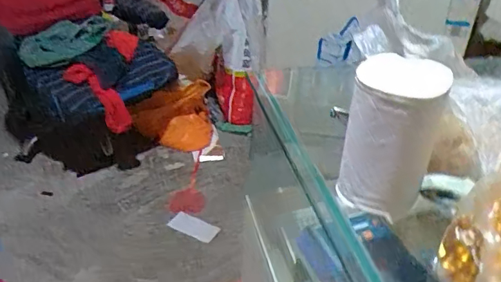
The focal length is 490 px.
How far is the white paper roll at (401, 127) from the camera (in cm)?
47.8
